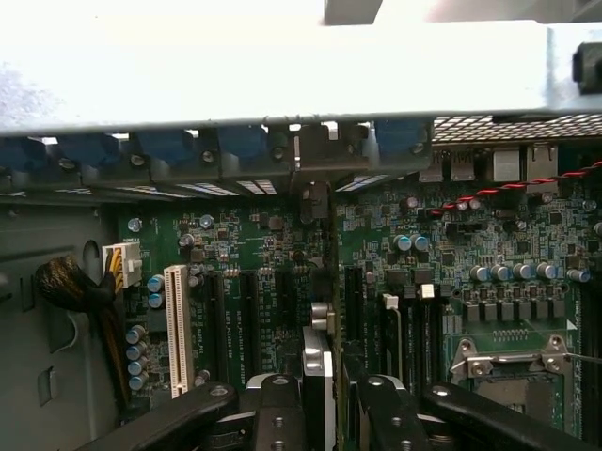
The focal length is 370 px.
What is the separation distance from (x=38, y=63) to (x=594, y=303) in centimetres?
28.6

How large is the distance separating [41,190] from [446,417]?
13.2 cm

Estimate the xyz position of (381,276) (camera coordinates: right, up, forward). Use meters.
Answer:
(0.049, -0.028, 0.221)

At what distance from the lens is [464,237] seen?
0.728 feet

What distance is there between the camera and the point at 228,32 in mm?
66

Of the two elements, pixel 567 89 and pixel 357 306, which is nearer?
pixel 567 89

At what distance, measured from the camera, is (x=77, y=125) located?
0.221 ft

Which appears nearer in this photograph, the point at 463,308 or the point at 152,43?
the point at 152,43

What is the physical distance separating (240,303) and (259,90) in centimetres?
16.9

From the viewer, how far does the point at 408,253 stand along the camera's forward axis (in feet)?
0.726

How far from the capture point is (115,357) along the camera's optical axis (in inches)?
8.18

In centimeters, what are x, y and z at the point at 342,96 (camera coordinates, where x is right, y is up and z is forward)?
(0.8, 2.5, 6.8)

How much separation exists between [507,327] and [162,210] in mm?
220

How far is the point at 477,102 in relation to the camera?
0.069 meters

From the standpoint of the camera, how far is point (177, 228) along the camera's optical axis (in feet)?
0.714

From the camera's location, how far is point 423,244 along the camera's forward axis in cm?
21.6

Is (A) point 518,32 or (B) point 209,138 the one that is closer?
(A) point 518,32

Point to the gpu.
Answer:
[318, 362]
